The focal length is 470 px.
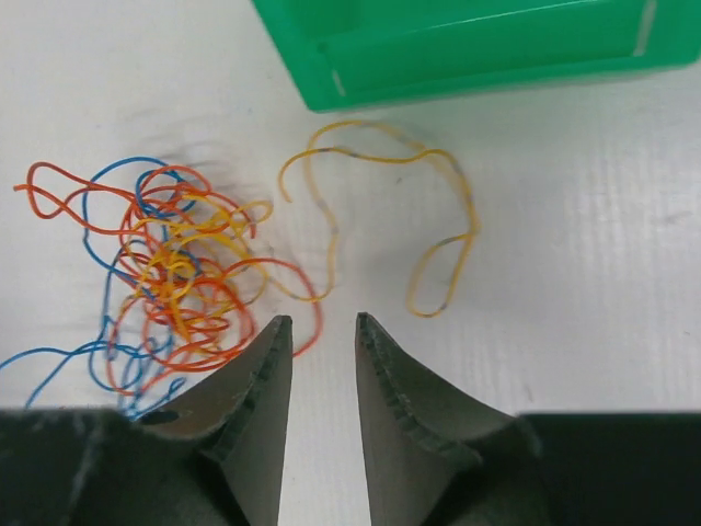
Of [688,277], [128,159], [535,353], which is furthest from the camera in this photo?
[128,159]

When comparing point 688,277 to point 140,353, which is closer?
point 688,277

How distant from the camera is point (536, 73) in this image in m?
0.15

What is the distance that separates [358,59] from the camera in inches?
6.02

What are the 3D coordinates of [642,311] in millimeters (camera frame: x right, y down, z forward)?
(106, 18, 176)

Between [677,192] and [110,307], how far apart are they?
0.914 ft

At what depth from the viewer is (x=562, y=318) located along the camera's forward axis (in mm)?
185

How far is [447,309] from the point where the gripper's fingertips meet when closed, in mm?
72

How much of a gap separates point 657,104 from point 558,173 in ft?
0.12

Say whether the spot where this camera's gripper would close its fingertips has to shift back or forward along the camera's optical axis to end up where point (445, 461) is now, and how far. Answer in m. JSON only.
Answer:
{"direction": "back", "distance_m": 0.106}

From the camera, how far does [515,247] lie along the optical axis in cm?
18.7

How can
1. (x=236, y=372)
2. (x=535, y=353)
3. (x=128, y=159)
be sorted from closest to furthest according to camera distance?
(x=236, y=372)
(x=535, y=353)
(x=128, y=159)

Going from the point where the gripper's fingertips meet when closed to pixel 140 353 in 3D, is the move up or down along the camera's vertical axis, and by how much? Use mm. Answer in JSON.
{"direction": "down", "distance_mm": 35}

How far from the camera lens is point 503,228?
187mm

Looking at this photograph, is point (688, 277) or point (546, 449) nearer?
point (546, 449)

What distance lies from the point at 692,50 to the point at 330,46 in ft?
0.34

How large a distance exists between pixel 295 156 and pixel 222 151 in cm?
3.9

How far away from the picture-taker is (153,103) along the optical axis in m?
0.23

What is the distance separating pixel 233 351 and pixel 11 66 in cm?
21.3

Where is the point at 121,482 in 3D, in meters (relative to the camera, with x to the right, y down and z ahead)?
(-0.017, 0.016, 0.033)

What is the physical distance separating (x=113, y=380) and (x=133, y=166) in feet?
0.43

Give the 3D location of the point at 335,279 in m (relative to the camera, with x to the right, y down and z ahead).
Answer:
(-0.008, 0.007, 0.215)

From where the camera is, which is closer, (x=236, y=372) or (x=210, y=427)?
(x=210, y=427)

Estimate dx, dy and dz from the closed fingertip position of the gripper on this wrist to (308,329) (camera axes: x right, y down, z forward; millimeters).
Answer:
(-10, 14, 76)

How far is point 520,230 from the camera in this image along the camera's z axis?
18.5cm

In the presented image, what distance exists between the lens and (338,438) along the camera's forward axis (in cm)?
22.9

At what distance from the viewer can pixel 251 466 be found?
0.07 m
